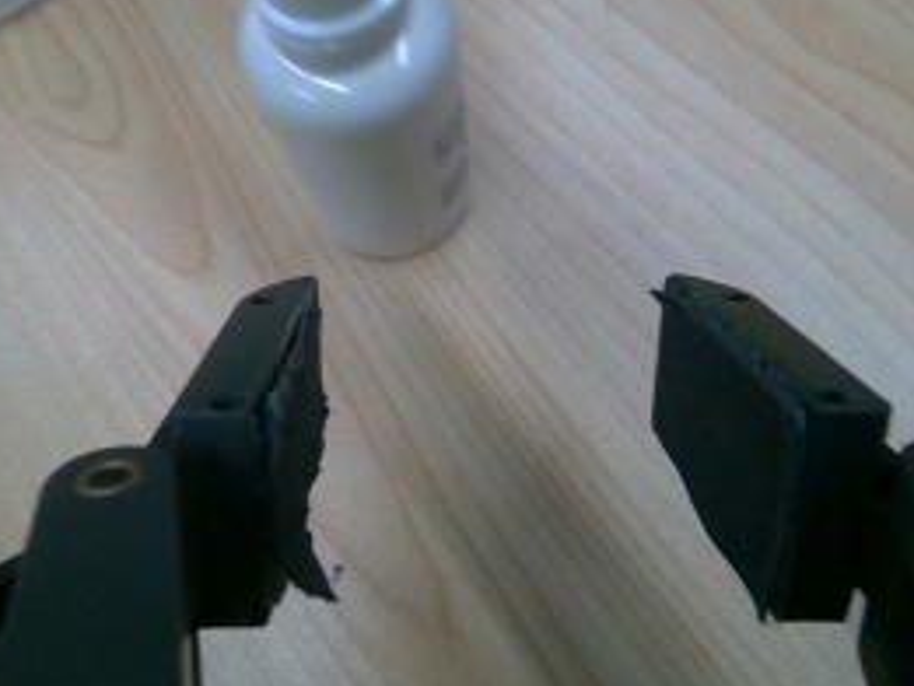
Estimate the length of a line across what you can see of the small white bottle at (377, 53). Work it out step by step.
Actual span: about 2.9 cm
Edge pixels: (242, 67), (457, 45)
Span in the image = sqrt((457 - 242)^2 + (67 - 45)^2) = 216 px
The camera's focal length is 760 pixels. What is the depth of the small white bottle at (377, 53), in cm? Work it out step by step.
Depth = focal length * actual span / span in the image = 760 * 2.9 / 216 = 10.2 cm
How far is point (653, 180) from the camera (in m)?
0.145
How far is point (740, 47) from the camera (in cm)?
15.2
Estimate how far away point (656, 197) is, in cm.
14.3
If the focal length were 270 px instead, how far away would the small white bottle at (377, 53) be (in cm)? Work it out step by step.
Depth = focal length * actual span / span in the image = 270 * 2.9 / 216 = 3.6 cm
